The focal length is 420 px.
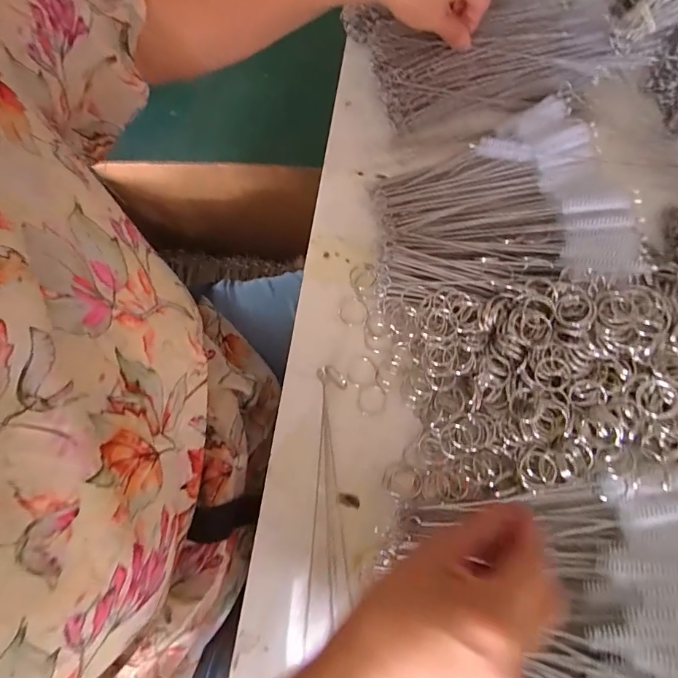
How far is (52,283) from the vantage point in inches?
7.74

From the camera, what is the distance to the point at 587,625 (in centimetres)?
26.9

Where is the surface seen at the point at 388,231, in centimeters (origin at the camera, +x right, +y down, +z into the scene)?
(4.6, -9.8, 37.2)

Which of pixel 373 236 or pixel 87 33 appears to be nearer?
pixel 87 33

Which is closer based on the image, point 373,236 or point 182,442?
point 182,442

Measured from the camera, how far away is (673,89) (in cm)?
37.1

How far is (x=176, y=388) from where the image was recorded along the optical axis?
0.813 feet

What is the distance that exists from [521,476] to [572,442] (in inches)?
1.76

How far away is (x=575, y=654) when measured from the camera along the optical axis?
0.27 m

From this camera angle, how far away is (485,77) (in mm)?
388

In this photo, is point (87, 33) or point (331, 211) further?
point (331, 211)

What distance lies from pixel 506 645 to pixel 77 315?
0.821 feet

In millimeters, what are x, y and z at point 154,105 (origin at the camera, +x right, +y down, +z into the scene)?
(-565, -722, 1273)

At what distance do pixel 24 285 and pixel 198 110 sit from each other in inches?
54.58

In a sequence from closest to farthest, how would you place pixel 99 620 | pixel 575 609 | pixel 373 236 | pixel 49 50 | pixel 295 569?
pixel 99 620, pixel 49 50, pixel 575 609, pixel 295 569, pixel 373 236

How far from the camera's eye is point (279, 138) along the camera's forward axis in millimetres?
1384

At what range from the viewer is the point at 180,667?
33.5cm

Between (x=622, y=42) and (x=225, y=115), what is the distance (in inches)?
49.41

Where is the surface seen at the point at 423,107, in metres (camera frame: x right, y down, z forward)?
(0.083, -0.226, 0.394)

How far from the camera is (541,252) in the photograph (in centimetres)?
33.0

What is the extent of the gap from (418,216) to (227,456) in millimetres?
252

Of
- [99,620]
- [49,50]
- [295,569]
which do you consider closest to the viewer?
[99,620]

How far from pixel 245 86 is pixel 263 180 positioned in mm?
776
